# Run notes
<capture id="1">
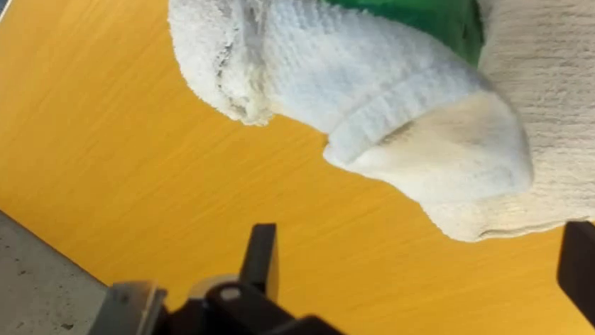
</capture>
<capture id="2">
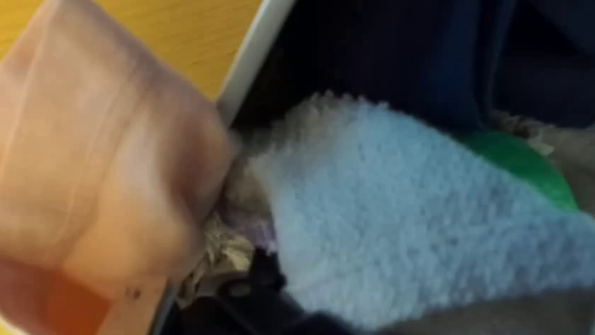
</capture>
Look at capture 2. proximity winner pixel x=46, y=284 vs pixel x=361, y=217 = pixel x=361, y=217
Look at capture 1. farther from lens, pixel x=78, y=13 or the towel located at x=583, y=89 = pixel x=78, y=13
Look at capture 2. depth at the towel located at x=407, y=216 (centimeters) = 11
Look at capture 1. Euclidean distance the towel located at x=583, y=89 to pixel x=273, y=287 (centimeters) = 20
